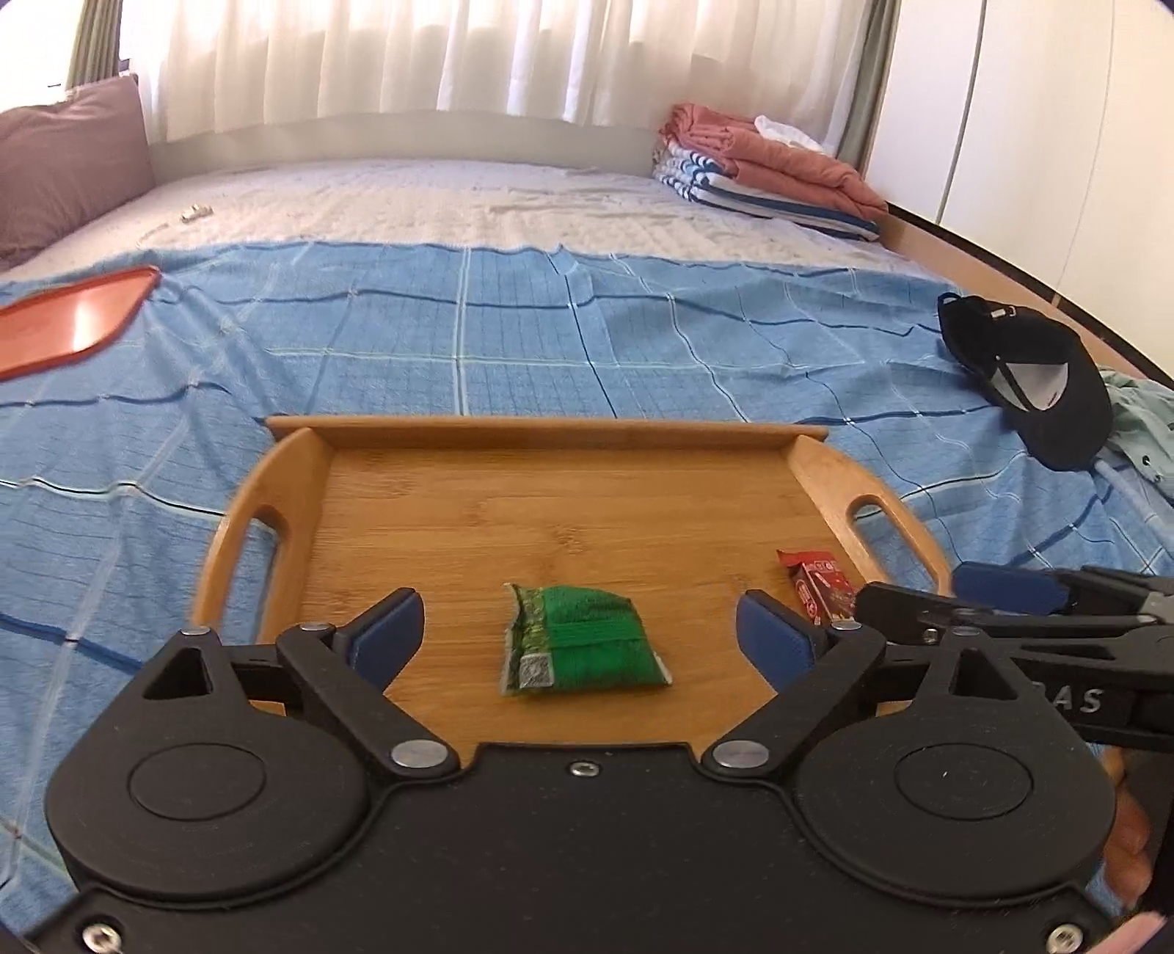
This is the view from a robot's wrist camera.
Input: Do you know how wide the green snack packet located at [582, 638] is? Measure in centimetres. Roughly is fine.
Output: Approx. 6 cm
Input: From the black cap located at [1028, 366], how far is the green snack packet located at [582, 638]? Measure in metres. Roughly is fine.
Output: Approx. 0.74 m
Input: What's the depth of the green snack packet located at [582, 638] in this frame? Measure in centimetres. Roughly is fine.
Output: Approx. 21 cm
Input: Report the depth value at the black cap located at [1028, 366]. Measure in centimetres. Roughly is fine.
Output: Approx. 57 cm
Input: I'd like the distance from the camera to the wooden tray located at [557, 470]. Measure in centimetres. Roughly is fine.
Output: Approx. 32 cm
